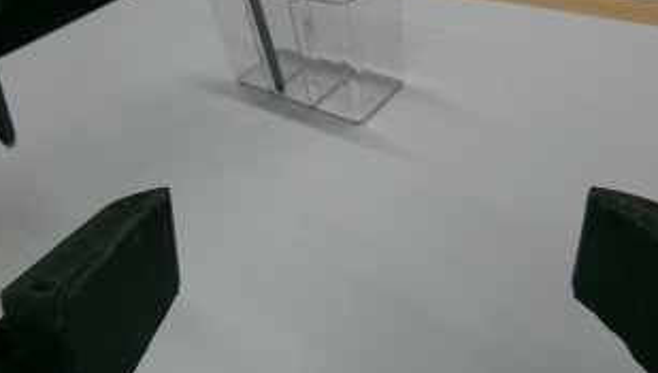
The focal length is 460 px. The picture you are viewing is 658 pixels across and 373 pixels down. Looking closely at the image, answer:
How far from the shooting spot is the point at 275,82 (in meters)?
0.336

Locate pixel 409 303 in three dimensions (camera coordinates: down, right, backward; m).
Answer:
(0.054, 0.037, -0.214)

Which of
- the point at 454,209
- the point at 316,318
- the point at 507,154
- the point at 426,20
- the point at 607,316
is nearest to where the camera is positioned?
the point at 607,316

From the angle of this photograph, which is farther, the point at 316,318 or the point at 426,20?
the point at 426,20

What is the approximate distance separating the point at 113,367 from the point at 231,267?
6.85 inches

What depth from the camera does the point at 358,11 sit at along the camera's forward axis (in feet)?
0.853

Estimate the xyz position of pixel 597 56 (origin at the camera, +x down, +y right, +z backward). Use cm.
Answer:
(-9.3, 19.2, -32.6)

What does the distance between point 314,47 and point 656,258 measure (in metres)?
0.240

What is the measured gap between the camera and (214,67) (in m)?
0.397

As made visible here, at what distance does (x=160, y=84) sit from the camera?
39.1 cm

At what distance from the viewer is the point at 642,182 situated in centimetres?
24.2

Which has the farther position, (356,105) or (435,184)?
(356,105)

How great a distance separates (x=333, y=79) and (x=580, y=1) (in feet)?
0.939

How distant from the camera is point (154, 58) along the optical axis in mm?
426

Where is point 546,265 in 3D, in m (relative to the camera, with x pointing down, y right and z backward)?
(0.037, 0.102, -0.217)

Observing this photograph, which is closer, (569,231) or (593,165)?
(569,231)

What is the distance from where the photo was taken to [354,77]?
28.4cm

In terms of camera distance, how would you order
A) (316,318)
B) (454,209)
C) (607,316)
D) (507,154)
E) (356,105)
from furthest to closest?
1. (356,105)
2. (507,154)
3. (454,209)
4. (316,318)
5. (607,316)

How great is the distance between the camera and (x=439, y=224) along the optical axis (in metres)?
0.243

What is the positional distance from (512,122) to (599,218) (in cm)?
21.7

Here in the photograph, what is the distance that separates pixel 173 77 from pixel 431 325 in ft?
0.994

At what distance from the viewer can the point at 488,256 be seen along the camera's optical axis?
8.85 inches

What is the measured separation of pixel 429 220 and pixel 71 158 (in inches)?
10.13
